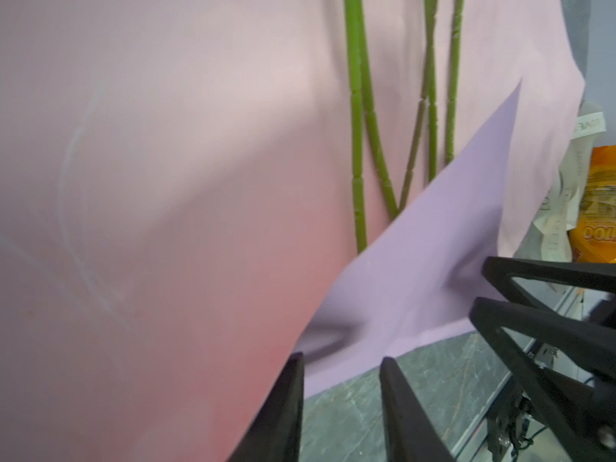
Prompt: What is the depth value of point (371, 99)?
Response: 12.8 cm.

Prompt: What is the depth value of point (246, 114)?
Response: 10.1 cm.

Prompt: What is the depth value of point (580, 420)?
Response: 10.3 cm.

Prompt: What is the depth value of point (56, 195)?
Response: 8.0 cm.

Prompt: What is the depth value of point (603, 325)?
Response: 12.1 cm.

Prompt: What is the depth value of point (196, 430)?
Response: 10.7 cm.

